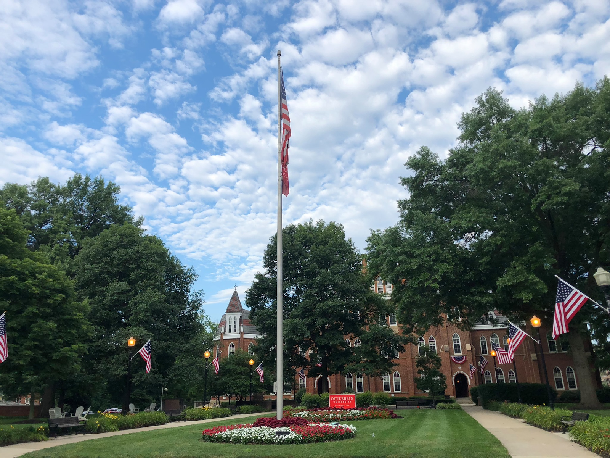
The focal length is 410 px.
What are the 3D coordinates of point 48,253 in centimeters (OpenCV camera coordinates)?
(-1940, 183, 3095)

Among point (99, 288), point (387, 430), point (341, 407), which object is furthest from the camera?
point (99, 288)

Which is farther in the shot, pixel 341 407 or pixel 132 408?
pixel 132 408

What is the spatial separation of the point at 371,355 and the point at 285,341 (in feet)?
23.5

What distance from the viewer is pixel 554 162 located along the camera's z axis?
22.5 meters

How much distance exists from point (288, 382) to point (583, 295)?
3026cm

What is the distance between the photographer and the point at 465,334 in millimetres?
51469

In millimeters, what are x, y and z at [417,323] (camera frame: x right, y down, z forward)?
(8028, 6724, 29188)

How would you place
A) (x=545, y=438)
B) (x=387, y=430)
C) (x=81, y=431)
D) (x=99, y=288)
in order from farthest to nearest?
(x=99, y=288)
(x=81, y=431)
(x=387, y=430)
(x=545, y=438)

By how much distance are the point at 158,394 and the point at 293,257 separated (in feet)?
62.5

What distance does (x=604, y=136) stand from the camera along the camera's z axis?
21.4 metres

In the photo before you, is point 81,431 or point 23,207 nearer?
point 81,431

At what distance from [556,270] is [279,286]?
16837mm

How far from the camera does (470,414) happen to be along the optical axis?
25.3 metres

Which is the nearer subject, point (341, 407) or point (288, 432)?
point (288, 432)

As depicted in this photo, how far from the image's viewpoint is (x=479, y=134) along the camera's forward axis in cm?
2761

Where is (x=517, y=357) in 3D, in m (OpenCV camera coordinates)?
(27.05, 16.30, 52.03)

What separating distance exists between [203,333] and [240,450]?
25.6 meters

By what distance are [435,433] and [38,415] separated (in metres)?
34.6

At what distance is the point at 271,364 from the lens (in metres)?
37.5

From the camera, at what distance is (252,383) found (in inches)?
1655

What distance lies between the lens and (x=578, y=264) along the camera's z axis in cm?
2598

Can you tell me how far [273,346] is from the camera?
36781 mm
